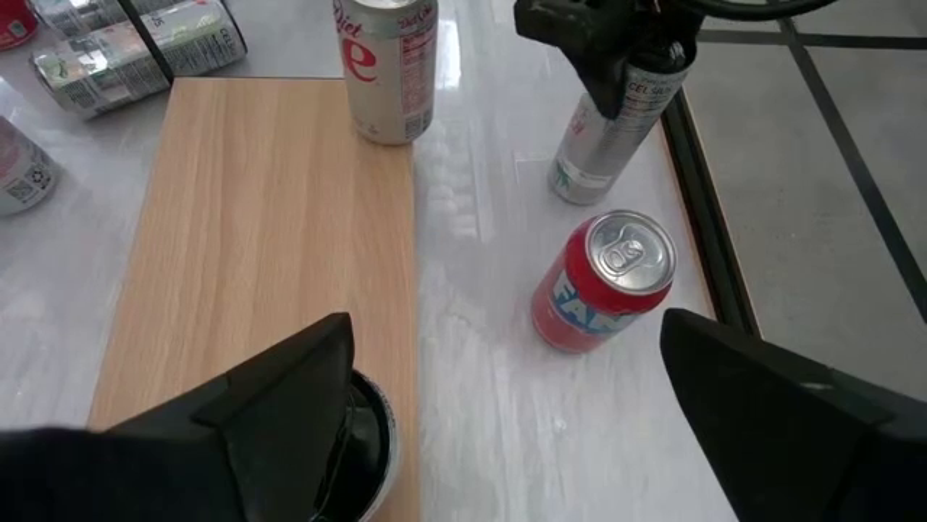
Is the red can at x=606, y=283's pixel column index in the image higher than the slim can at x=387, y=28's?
yes

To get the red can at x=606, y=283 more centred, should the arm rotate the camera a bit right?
yes

